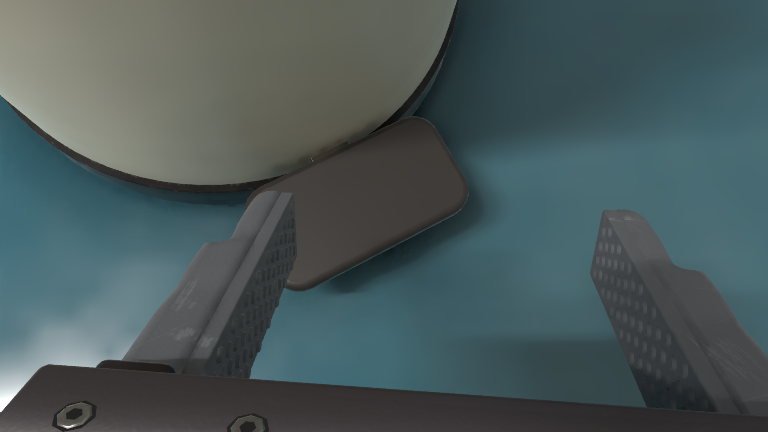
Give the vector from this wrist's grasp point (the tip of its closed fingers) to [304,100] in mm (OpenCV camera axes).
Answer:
(-45, -46, 53)

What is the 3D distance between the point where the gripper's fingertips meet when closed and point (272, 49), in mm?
73

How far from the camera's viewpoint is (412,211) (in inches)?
10.37

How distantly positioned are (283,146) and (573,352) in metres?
0.172

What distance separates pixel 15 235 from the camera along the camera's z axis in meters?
0.292

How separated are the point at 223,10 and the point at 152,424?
11.2 centimetres

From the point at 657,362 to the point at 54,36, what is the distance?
0.161 m

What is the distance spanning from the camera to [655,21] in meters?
0.349

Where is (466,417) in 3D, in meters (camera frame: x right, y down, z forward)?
(0.010, 0.024, 0.072)

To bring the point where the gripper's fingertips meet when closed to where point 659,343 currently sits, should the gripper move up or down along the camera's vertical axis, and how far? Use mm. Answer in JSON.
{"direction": "down", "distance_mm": 20}

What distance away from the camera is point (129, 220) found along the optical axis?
298 mm

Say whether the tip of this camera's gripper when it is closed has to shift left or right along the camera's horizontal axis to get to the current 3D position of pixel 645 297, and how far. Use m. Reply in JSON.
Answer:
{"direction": "right", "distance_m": 0.037}

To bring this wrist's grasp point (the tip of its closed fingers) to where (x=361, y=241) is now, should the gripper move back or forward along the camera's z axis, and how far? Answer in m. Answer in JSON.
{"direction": "forward", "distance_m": 0.095}

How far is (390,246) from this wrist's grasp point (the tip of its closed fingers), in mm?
100

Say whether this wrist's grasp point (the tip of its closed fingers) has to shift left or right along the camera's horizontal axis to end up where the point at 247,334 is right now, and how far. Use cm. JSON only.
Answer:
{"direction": "left", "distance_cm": 4.3}

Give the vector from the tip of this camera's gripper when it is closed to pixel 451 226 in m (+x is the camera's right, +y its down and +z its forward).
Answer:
(0.018, 0.001, 0.146)

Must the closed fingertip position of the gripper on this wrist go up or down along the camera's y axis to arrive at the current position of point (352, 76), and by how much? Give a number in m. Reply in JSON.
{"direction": "up", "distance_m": 0.055}

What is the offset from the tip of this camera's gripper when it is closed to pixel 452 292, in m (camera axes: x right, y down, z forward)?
(0.018, 0.033, 0.137)

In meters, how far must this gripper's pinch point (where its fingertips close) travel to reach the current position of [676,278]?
0.059

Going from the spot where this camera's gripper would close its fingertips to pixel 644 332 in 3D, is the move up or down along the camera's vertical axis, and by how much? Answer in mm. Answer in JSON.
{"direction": "down", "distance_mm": 19}
